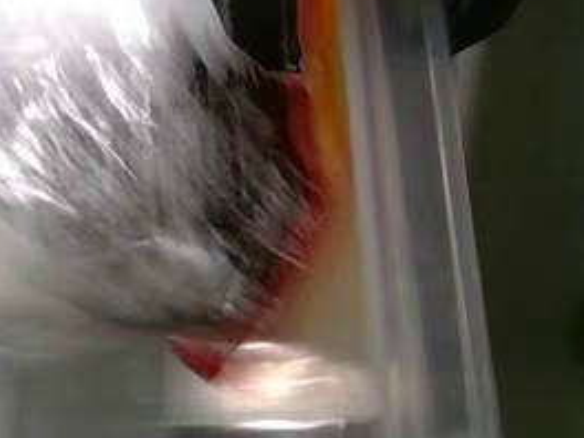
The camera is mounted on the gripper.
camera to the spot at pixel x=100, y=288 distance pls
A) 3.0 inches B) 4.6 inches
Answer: B
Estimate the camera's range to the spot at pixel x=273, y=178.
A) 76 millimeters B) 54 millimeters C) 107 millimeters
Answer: C
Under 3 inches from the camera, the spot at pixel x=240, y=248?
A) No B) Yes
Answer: A
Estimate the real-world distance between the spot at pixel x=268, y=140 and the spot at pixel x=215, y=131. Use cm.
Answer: 0.9 centimeters
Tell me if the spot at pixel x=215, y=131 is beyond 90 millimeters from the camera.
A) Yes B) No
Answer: A
